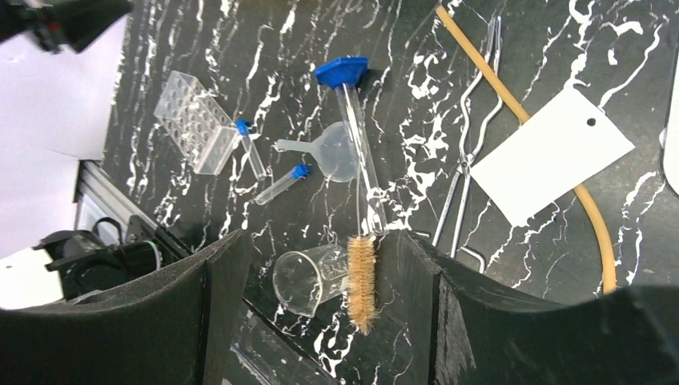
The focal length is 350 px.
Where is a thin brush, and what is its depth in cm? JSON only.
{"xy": [362, 277], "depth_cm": 33.4}
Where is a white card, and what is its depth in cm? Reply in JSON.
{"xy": [552, 156], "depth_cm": 25.7}
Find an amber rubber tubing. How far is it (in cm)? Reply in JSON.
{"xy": [606, 249], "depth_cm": 24.6}
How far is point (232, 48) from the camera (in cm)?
46.1
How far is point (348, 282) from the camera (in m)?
0.342
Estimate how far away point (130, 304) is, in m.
0.069
